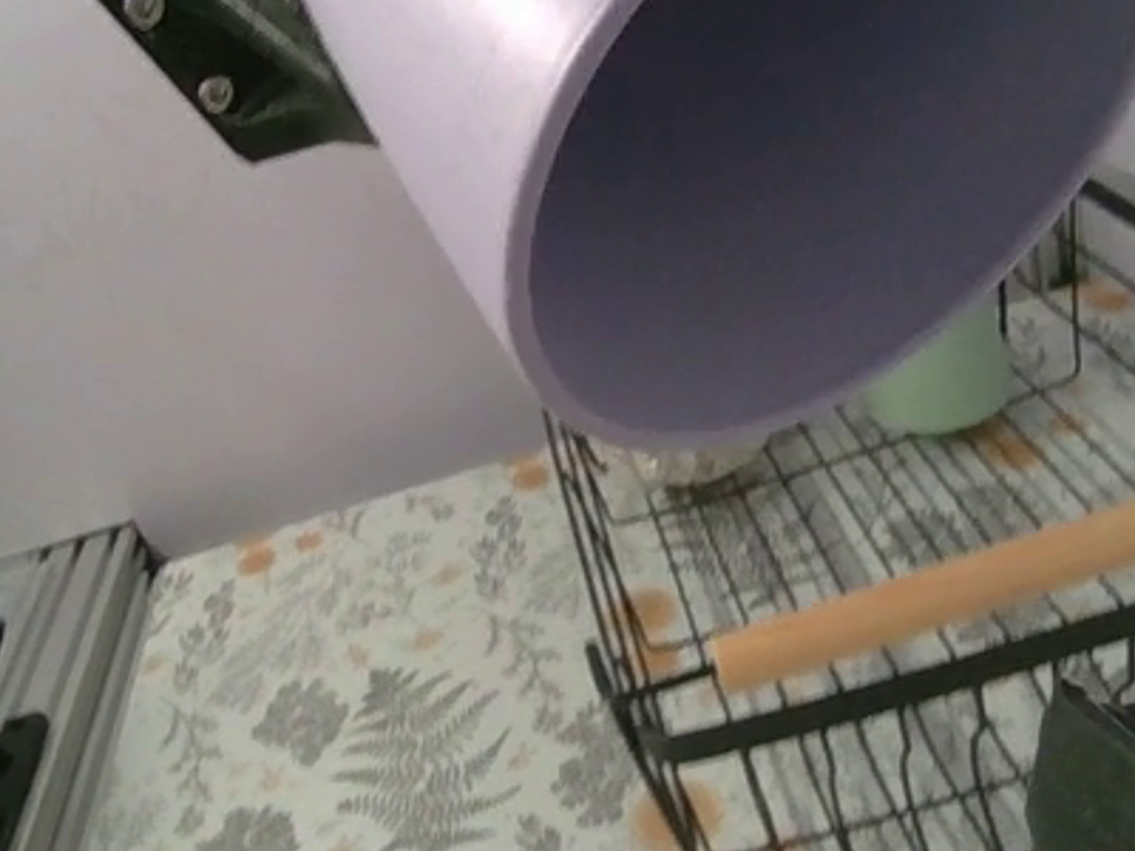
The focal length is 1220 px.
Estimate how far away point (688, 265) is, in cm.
14.8
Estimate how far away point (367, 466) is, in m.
0.94
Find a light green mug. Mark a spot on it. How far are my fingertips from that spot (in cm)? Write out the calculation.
Where the fingertips would meet: at (500, 785), depth ≈ 9.5 cm
Light green mug: at (943, 390), depth ≈ 69.6 cm
Forward = object depth - fingertip depth = 69.6 - 9.5 = 60.1 cm
Right of the fingertips ≈ 26.5 cm
Down from the fingertips ≈ -1.2 cm
Total distance = √(forward² + right² + down²) = √(60.1² + 26.5² + (-1.2)²) = 65.7 cm
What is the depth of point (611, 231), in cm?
14.9
